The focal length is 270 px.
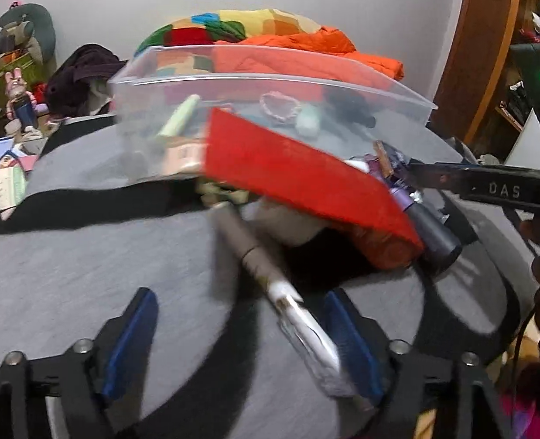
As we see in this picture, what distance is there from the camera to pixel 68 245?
127 mm

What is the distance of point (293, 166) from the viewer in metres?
0.114

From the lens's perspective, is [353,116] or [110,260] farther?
[353,116]

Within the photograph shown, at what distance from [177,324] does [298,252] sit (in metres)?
0.075

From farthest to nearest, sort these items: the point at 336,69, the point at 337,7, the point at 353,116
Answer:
1. the point at 337,7
2. the point at 336,69
3. the point at 353,116

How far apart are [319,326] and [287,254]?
48 mm

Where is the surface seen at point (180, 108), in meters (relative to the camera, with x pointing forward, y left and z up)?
(0.153, 0.055, 0.071)

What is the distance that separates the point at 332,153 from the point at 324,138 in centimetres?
1.8

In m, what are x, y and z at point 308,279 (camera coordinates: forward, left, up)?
(0.137, -0.020, -0.031)

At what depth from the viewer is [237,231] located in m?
0.145

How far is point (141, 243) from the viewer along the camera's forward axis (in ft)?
0.455

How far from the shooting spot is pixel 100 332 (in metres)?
0.073

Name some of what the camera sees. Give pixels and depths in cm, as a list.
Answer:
- long silver tube [280, 303]: 12.0 cm
- red pouch [297, 176]: 11.0 cm

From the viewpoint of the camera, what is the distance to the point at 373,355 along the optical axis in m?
0.072

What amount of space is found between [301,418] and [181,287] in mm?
83

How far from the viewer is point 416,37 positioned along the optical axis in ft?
5.229

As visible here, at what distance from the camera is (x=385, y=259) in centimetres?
13.4

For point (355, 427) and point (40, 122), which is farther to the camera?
point (40, 122)
